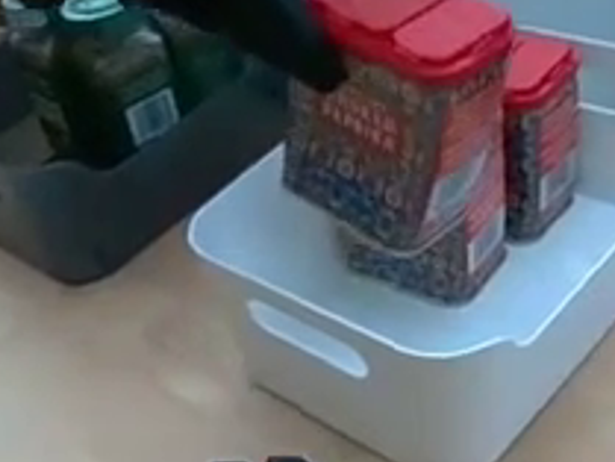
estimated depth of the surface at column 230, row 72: 55.0 centimeters
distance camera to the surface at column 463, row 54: 31.6 centimeters
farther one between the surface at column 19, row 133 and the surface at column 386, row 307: the surface at column 19, row 133
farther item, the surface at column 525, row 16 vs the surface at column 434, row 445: the surface at column 525, row 16
